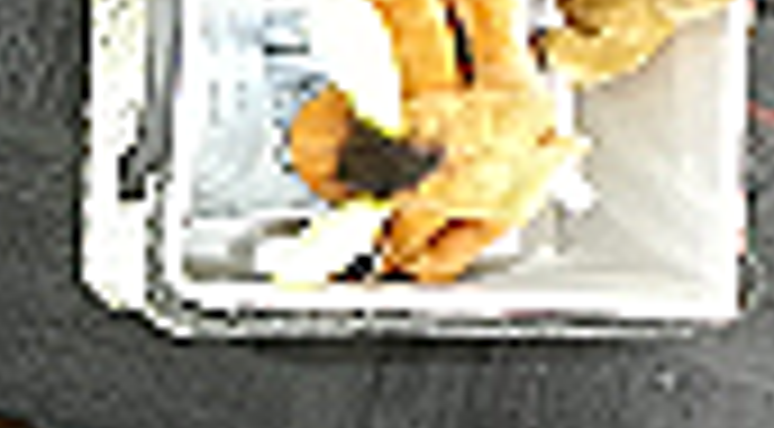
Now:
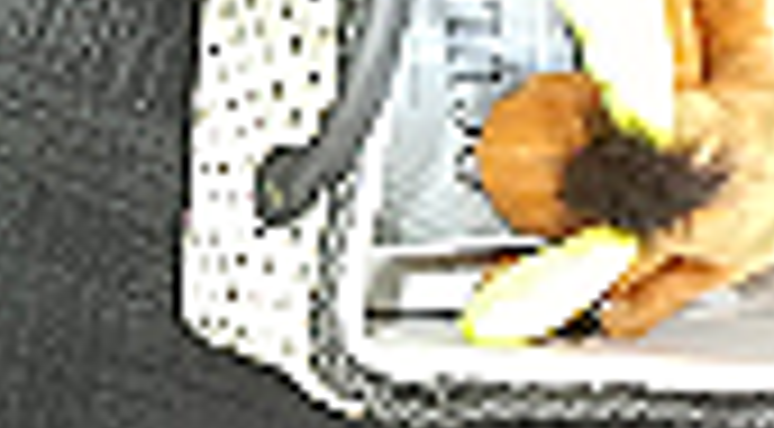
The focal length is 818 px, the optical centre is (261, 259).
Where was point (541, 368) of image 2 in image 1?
[322, 298]
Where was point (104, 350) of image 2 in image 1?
[24, 312]
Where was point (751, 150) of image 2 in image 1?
[484, 135]
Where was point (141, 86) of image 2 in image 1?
[43, 104]
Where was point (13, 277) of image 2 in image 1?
out of view
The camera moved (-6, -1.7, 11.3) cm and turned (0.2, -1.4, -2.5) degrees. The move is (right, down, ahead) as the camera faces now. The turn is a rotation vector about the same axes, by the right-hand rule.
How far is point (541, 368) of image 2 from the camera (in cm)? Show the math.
Same point in image 1: (322, 298)
Lens distortion: small
Without the rotation = (322, 298) rotated by (-0.2, 1.4, 2.5) degrees = (340, 304)
Shift in x = 340 - 541 = -201 px
Pixels from centre = 340 - 261 = 79 px
Depth = (focal length * move right - pixels from centre * move ahead) / shift = (818 * (-6) - 79 * 11.3) / (-201) = (-4908 - 892.7) / (-201) = -5800.7 / (-201) = 28.9 cm
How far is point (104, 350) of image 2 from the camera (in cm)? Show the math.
Same point in image 1: (24, 312)
Lens distortion: small
Without the rotation = (24, 312) rotated by (-0.2, 1.4, 2.5) degrees = (43, 305)
Shift in x = 43 - 104 = -61 px
Pixels from centre = 43 - 261 = -218 px
Depth = (focal length * move right - pixels from centre * move ahead) / shift = (818 * (-6) - (-218) * 11.3) / (-61) = (-4908 - (-2463.4)) / (-61) = -2444.6 / (-61) = 40.1 cm
